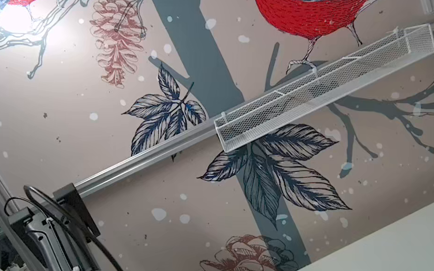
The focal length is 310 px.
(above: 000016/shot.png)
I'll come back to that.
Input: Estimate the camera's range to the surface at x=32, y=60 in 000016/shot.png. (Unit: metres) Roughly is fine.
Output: 0.68
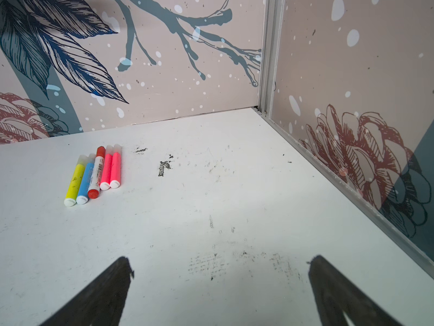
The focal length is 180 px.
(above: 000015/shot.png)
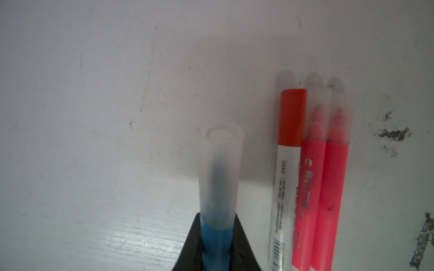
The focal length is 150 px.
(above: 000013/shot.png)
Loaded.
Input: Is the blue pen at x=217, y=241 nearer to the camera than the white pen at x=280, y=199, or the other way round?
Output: blue pen
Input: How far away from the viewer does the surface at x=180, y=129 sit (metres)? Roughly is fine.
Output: 0.12
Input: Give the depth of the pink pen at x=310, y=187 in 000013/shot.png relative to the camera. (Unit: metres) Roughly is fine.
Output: 0.11
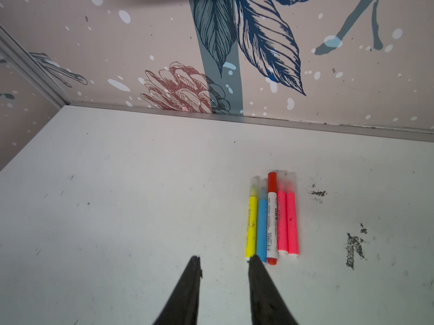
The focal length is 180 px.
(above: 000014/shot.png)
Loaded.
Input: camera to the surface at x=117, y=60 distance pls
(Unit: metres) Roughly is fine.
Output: 0.47
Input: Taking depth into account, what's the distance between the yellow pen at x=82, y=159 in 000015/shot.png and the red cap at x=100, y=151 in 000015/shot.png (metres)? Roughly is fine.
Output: 0.04
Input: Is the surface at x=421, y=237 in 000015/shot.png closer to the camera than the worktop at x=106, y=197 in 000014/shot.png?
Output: yep
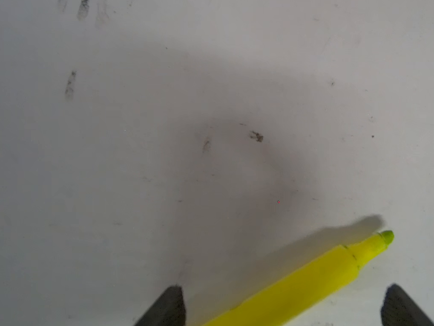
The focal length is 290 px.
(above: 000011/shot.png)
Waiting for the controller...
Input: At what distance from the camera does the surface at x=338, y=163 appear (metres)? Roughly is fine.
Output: 0.14
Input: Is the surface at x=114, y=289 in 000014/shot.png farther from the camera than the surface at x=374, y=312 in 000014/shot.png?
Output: yep
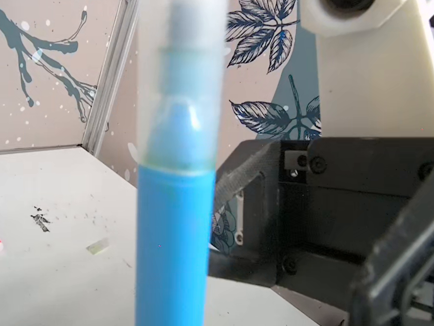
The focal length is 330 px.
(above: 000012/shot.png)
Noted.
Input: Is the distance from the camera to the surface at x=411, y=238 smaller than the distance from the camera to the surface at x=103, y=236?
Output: yep
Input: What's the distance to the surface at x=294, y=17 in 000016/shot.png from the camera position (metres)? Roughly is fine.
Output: 0.69
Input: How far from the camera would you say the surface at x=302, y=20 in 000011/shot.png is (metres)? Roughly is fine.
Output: 0.14
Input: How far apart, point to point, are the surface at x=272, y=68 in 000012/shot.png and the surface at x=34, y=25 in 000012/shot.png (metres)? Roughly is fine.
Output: 0.49
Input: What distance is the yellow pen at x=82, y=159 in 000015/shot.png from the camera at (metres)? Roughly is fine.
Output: 0.39
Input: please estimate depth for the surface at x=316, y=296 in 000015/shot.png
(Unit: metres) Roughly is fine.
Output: 0.09
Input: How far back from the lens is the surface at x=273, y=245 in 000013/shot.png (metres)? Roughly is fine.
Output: 0.12
